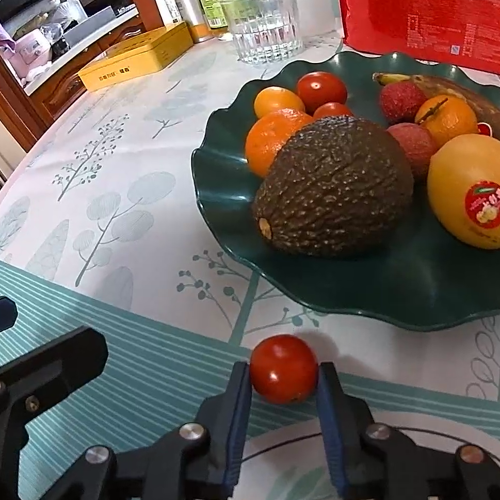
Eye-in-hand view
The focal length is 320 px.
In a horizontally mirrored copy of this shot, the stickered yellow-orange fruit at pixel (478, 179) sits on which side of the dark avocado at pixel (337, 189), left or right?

left

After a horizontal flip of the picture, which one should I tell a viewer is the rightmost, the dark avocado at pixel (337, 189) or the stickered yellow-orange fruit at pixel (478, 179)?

the dark avocado

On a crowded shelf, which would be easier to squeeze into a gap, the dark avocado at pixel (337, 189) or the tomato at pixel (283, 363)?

the tomato

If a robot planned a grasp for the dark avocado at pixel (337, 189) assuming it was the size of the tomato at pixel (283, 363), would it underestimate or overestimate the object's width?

underestimate

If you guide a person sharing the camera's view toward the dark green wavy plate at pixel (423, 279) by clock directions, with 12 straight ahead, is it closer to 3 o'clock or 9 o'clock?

3 o'clock

